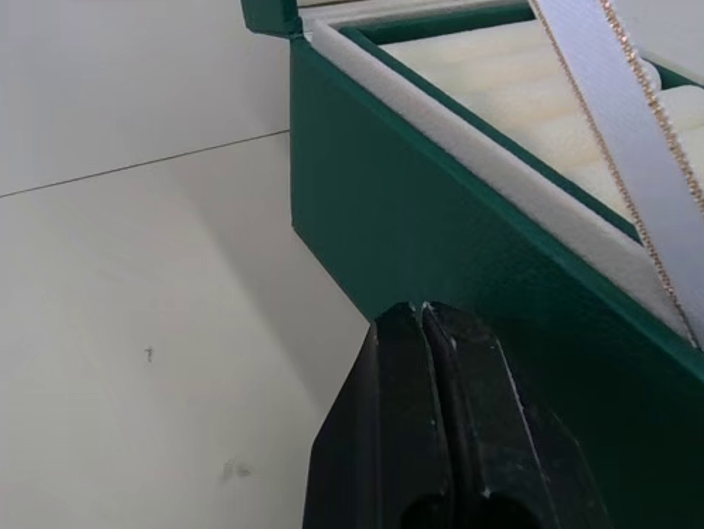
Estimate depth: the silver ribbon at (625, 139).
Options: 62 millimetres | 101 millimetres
62 millimetres
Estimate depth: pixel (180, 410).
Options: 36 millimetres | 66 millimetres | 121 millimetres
121 millimetres
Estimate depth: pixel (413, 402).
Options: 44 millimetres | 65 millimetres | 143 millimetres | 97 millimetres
65 millimetres
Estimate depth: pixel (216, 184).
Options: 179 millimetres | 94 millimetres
179 millimetres
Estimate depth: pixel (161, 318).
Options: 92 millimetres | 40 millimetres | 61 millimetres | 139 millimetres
139 millimetres
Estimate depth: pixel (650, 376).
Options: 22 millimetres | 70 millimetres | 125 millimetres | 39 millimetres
70 millimetres
